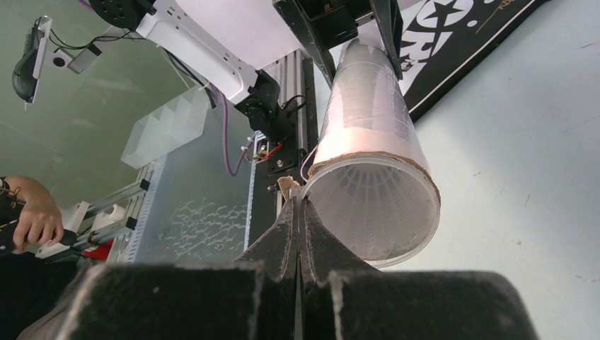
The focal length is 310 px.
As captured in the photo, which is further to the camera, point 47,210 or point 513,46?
point 47,210

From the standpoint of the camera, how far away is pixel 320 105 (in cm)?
67.6

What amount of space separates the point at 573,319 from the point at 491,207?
0.136 m

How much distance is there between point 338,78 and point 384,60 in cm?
5.3

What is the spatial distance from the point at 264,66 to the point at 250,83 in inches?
14.77

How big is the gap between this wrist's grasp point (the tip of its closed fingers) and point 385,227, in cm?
5.1

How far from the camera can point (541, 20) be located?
49.6 cm

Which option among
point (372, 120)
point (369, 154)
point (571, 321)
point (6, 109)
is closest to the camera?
point (369, 154)

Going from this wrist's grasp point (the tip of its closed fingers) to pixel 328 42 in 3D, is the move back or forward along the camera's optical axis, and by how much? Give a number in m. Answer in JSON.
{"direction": "forward", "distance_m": 0.201}

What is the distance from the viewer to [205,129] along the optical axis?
0.874 meters

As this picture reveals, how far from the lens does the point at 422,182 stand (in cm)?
13.4

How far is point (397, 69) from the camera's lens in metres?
0.308

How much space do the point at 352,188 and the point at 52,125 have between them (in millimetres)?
2144

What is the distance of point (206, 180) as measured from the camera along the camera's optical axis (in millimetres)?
737

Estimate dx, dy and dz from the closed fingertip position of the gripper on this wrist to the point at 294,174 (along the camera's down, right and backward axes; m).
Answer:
(-0.008, -0.014, -0.444)

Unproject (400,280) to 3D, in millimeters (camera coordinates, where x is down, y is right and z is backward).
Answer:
(12, 10, -33)

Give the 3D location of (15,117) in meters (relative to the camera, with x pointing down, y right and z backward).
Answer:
(-0.277, -1.519, -1.601)

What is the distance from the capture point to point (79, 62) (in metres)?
0.788

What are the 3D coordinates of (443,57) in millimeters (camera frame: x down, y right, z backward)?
(-199, 248, -534)

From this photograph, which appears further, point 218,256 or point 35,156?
point 35,156

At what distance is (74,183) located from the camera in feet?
6.057

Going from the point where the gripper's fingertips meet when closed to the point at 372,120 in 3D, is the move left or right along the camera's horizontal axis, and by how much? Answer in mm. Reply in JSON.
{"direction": "right", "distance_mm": 38}

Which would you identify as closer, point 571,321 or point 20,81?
point 571,321

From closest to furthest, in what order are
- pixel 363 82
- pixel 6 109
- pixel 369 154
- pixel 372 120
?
pixel 369 154 → pixel 372 120 → pixel 363 82 → pixel 6 109

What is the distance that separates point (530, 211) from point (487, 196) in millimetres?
48

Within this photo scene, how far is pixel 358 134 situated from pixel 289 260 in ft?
0.275

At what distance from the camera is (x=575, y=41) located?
0.448 m
